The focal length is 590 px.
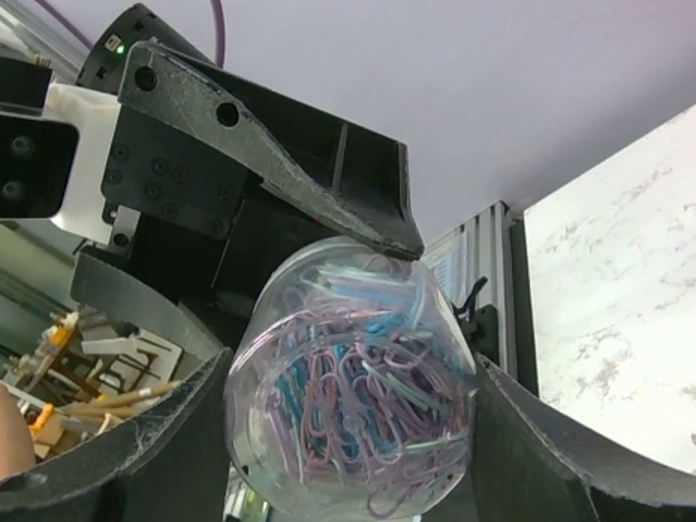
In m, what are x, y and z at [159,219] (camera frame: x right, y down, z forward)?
(-0.076, -0.017, 0.238)

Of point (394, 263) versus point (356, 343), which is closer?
point (356, 343)

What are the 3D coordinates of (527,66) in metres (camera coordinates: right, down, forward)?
(0.231, -0.249, 0.754)

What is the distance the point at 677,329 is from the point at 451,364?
0.496 m

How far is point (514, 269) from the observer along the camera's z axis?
0.777 meters

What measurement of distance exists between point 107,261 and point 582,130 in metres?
0.732

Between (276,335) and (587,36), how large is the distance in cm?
73.0

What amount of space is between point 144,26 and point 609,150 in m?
0.705

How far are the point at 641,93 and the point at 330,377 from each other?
78.1 cm

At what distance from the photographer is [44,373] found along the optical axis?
4.158 meters

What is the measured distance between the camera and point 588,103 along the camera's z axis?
0.773m

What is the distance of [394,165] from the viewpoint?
21.5cm

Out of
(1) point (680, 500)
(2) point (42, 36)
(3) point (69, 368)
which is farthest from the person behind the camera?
(3) point (69, 368)

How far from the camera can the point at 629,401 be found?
51.8 centimetres

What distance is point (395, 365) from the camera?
0.376ft

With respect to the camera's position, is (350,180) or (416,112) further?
(416,112)

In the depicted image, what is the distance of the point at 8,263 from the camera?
4.657 meters

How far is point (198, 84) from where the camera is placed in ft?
0.635

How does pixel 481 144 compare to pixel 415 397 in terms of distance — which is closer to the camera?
pixel 415 397

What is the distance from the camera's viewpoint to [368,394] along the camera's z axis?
0.114m

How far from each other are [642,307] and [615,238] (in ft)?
0.372

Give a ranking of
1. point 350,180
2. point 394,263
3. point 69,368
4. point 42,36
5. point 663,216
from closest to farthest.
point 394,263
point 350,180
point 663,216
point 42,36
point 69,368

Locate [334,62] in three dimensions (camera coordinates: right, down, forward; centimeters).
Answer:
(-1.8, -26.5, 79.2)
